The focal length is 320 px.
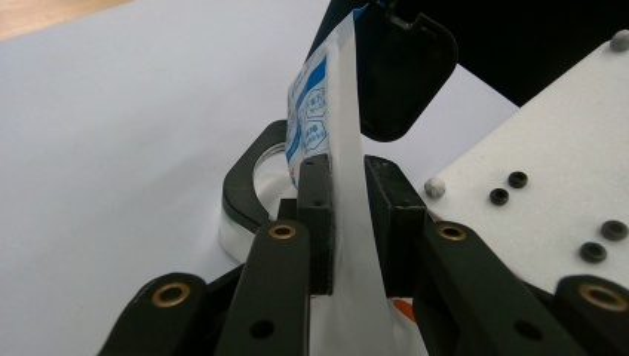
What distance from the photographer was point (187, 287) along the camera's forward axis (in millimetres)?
61

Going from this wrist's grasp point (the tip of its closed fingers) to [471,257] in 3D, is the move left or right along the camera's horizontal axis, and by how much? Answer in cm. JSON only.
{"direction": "right", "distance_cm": 2.2}

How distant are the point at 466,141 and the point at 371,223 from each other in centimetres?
32.6

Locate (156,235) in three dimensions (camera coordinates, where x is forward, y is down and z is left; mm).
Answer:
(224, 40, 110)

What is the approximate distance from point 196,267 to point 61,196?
105mm

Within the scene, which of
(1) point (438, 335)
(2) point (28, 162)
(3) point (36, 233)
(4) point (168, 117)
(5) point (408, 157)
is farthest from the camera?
(5) point (408, 157)

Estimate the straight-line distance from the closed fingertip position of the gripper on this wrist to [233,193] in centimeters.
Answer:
7.6

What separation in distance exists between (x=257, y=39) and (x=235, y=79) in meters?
0.072

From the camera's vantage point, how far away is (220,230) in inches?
9.10

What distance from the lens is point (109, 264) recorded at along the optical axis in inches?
8.11

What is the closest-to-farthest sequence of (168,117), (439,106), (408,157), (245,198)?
(245,198) → (168,117) → (408,157) → (439,106)

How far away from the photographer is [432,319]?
0.071 m

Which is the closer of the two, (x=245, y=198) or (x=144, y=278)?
(x=245, y=198)

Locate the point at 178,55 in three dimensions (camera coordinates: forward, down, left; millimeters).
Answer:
(314, -120, 133)

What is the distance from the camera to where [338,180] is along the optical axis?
9.6cm

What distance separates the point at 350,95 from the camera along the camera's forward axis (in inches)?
4.40

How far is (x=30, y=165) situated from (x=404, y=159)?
0.308 metres

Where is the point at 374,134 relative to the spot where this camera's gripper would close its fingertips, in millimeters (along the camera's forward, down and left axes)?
(89, -29, -27)

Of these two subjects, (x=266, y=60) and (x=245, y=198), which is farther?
(x=266, y=60)

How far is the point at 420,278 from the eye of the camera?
0.077 m

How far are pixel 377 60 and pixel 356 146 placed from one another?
0.094 metres

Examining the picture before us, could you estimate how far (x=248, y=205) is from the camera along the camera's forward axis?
0.544ft

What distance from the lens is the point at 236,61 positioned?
0.331m

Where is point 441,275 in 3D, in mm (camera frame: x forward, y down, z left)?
(64, 19, -25)

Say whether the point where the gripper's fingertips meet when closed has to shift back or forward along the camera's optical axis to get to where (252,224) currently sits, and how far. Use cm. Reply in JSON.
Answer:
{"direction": "forward", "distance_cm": 5.4}

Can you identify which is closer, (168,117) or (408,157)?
(168,117)

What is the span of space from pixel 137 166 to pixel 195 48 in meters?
0.147
